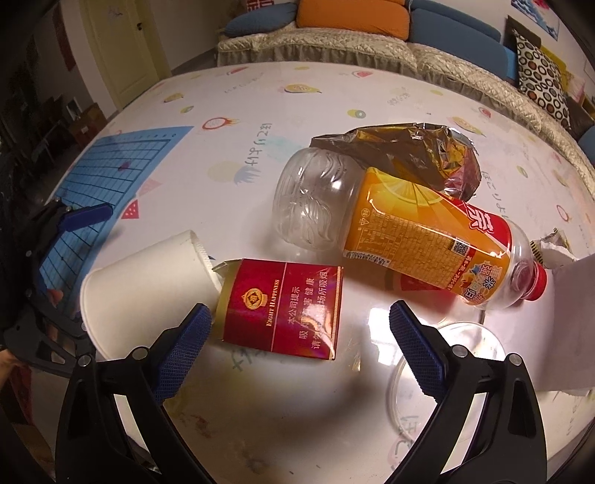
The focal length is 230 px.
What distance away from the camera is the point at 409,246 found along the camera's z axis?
0.114 metres

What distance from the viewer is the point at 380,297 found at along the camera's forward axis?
0.153 meters

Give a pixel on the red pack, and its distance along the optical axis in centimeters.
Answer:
[283,305], 12.2 centimeters

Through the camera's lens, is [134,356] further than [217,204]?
No

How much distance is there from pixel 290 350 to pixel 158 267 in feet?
0.285

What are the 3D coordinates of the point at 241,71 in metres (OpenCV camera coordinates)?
(-0.136, -0.397, 0.410)

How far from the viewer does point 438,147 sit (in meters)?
0.109

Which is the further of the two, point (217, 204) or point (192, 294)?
point (217, 204)

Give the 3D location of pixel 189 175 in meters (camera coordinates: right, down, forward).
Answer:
(-0.123, -0.075, 0.227)

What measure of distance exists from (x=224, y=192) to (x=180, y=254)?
10.9 centimetres

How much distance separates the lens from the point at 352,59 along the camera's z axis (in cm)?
75.1

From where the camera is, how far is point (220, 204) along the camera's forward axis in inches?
7.96

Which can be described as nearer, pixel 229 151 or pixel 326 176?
pixel 326 176

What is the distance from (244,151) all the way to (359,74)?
328 mm

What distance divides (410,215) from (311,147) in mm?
81

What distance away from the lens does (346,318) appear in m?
0.147

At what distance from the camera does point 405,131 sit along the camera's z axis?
0.114m

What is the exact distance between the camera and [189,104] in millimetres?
336
